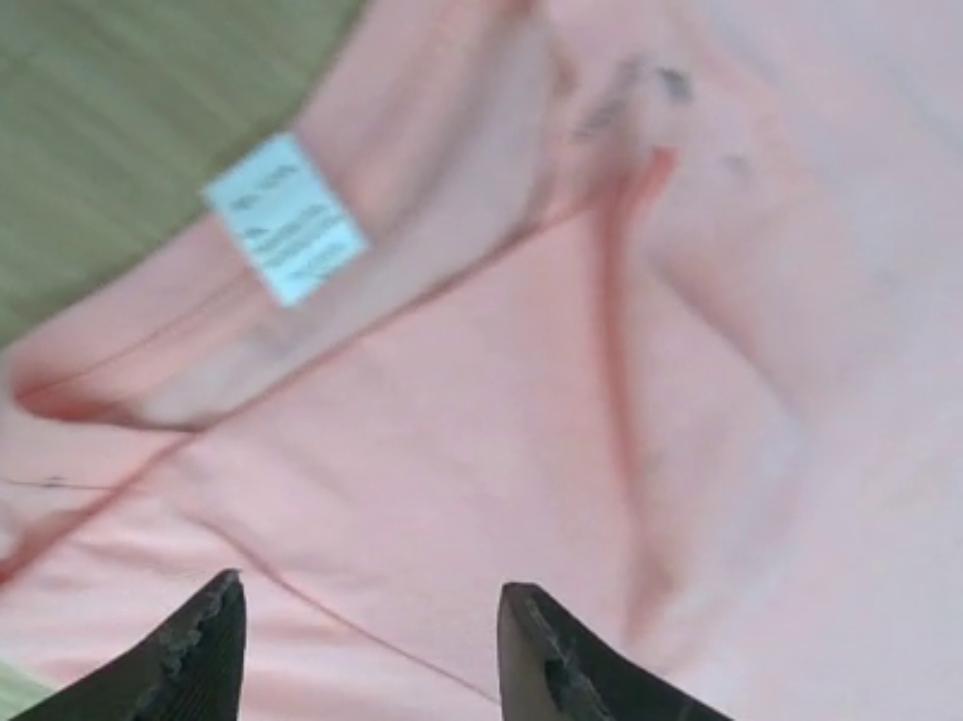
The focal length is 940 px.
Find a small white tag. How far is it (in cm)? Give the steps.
Location: (278, 204)
Endpoints: (242, 161), (328, 276)
Size in the image = √((328 - 242)² + (276 - 161)²) = 144 px
Real size ≈ 3.4 cm
Distance = focal length × real size / size in the image = 940 × 3.4 / 144 = 22.2 cm
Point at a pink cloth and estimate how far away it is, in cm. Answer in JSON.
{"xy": [744, 328], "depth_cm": 27.8}
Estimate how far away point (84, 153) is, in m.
0.218
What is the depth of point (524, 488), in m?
0.278
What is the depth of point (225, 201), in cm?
22.5
